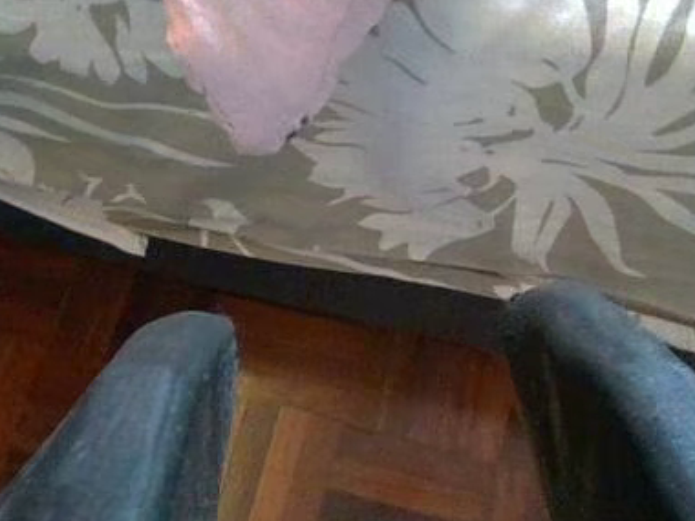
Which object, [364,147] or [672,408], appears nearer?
[672,408]

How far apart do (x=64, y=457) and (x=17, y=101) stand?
11.42 inches

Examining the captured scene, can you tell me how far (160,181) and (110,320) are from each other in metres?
0.324

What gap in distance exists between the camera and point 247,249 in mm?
404

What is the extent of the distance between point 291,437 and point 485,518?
0.168 m

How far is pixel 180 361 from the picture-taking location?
0.249ft

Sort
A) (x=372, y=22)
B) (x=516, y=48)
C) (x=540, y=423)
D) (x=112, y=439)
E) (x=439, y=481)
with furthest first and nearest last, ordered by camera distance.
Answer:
(x=439, y=481), (x=516, y=48), (x=372, y=22), (x=540, y=423), (x=112, y=439)

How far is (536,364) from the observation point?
0.090 m

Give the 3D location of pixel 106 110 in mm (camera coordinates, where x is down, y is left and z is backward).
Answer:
(-61, 98, -300)

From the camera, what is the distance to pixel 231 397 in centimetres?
9.5

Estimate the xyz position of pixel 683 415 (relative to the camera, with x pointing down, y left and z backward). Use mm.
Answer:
(14, -30, -63)

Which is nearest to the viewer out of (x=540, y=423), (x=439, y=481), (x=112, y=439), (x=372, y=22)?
(x=112, y=439)

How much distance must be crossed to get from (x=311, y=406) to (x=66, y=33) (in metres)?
0.403

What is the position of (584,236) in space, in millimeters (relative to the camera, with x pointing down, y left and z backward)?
(-9, -96, -298)

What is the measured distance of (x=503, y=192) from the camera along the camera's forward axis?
0.285 meters

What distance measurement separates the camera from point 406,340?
2.007 ft

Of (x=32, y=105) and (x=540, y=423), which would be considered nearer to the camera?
(x=540, y=423)

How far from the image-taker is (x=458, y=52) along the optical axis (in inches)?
8.91

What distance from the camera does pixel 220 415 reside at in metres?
0.085

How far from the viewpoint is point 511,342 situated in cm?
9.9

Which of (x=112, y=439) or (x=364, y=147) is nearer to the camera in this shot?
(x=112, y=439)

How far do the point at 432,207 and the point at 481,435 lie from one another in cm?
33.1
